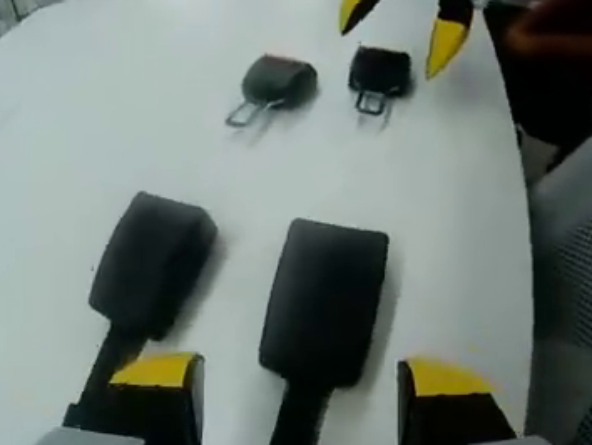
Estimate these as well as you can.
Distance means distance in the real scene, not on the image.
Could you work out the distance between pixel x=203, y=300 and pixel x=156, y=71?
0.243m.

Would pixel x=203, y=300 be farther from the viewpoint than pixel x=216, y=76?
No.

Does pixel x=464, y=273 appear deeper in the image than pixel x=320, y=400?
Yes.

Please give distance of pixel x=464, y=273 from pixel x=465, y=109.
0.143m.

